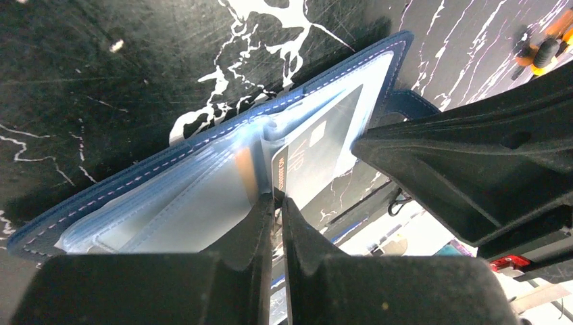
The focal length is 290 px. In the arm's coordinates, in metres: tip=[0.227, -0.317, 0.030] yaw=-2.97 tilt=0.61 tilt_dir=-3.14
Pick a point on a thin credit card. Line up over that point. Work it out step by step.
Thin credit card: at (305, 160)
Spot straight below the gripper: (264, 184)
Gap right in the picture ~ 0.018 m
Gap up in the picture ~ 0.019 m
Picture right, in the arm's axes = (cos(yaw), sin(yaw)) = (cos(-2.97), sin(-2.97)) = (-0.985, -0.171)
Picture up, in the arm's axes = (-sin(yaw), cos(yaw)) = (0.171, -0.985)
Move = gap right * picture right + gap up * picture up = 0.018 * (-0.985, -0.171) + 0.019 * (0.171, -0.985) = (-0.014, -0.022) m
New position = tip + move = (0.227, -0.317) + (-0.014, -0.022) = (0.213, -0.339) m
Length of the move = sqrt((-0.014)**2 + (-0.022)**2) = 0.026 m
Lined up before the move (within 0.02 m)? 0.026 >= 0.02, so no
